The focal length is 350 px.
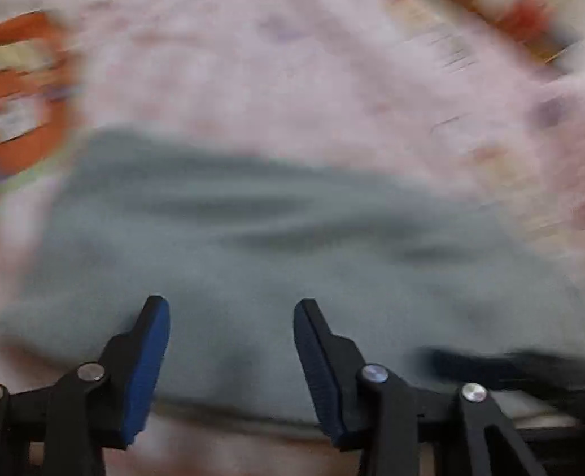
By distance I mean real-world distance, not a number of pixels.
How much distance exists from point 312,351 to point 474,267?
0.730 feet

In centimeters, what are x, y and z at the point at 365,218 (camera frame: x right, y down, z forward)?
(4.9, -1.2, 22.6)

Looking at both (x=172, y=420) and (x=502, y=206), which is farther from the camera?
(x=502, y=206)

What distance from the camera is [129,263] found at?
142mm

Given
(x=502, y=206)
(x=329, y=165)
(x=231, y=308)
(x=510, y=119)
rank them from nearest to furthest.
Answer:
(x=231, y=308)
(x=329, y=165)
(x=502, y=206)
(x=510, y=119)

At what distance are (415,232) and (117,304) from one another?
0.20 metres

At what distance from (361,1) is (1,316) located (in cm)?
86.5

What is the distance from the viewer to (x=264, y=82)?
29.9 cm

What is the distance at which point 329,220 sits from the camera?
8.30 inches

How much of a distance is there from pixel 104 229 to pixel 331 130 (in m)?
0.21

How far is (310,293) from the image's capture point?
18.2 cm

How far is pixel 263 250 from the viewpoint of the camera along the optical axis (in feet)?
0.59

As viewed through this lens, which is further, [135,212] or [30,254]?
[135,212]

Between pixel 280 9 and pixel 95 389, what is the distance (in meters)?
0.55

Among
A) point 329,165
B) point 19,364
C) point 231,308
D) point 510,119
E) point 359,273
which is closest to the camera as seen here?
point 19,364

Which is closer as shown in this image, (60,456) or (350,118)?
(60,456)

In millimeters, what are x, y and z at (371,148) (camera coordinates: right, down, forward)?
(75, -81, 307)

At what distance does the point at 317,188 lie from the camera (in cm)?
22.1

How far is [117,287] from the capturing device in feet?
0.44

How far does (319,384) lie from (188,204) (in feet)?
0.39

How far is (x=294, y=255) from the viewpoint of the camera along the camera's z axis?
18.9 cm

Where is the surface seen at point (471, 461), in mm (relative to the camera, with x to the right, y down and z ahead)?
(40, 46, 54)

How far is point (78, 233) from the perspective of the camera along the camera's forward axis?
0.447ft
